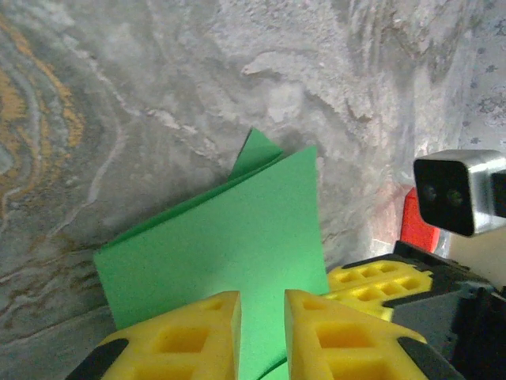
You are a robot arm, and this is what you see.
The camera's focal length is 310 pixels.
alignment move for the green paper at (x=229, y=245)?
Left: 0.011 metres; up: 0.007 metres

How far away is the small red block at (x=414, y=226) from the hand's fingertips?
0.263 metres

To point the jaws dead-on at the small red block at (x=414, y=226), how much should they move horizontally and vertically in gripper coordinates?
Right: 0.153 metres; down: 0.092 metres

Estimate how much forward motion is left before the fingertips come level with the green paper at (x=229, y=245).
0.021 metres

